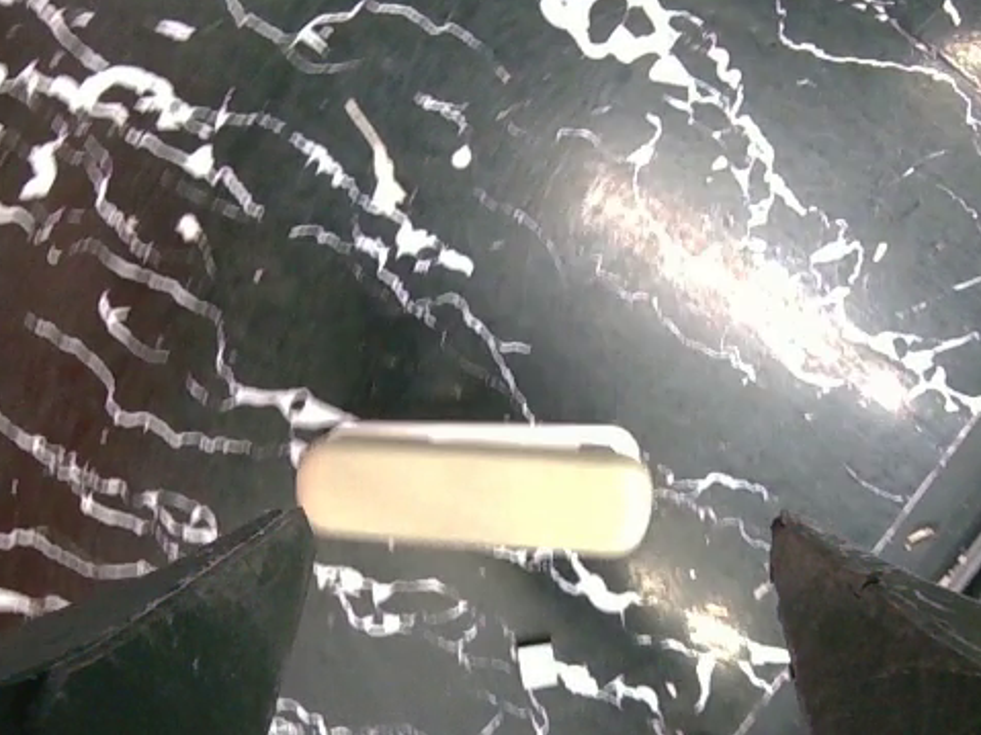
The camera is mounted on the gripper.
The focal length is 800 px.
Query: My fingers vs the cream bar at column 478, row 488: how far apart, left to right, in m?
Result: left: 0.017 meters
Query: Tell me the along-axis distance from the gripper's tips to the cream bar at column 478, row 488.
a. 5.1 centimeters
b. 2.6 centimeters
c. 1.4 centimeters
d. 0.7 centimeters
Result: a. 5.1 centimeters
